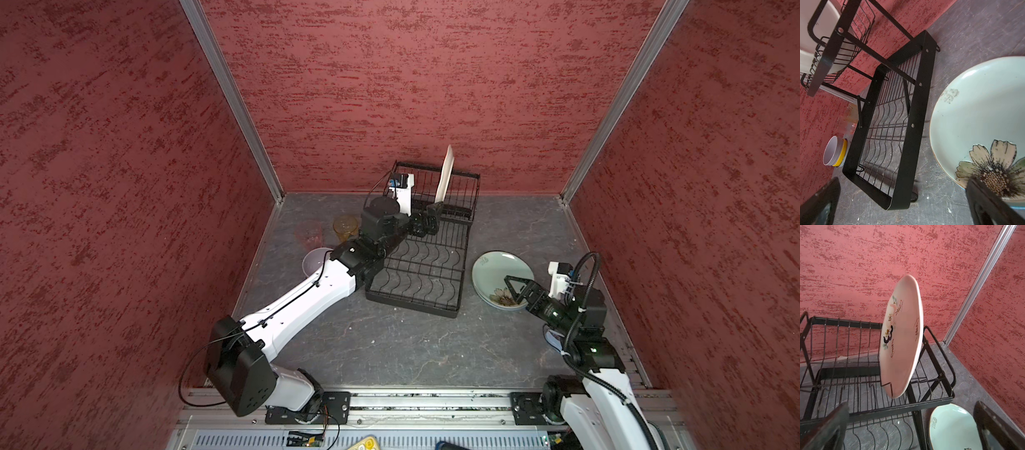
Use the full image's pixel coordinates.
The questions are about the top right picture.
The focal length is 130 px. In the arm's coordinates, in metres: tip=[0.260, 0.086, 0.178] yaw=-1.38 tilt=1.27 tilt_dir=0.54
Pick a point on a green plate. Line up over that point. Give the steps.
Green plate: pixel (1008, 119)
Where the gripper would land: (988, 199)
Offset right in the picture ≈ 0.066 m
Offset up in the picture ≈ 0.088 m
Picture right, in the arm's axes = (cos(yaw), sin(yaw)) = (cos(-1.38), sin(-1.38)) = (0.190, -0.982)
Picture up, in the arm's axes = (-sin(yaw), cos(yaw)) = (0.982, 0.190)
Move = offset right × picture right + offset up × picture up = 0.066 × (0.190, -0.982) + 0.088 × (0.982, 0.190) = (0.099, -0.048) m
Goal = tip + move = (0.260, 0.086) + (0.099, -0.048) = (0.359, 0.038) m
Length of the move = √(0.099² + (-0.048)²) = 0.110 m
Lined up before the move (within 0.02 m)? 0.110 ≥ 0.02, so no
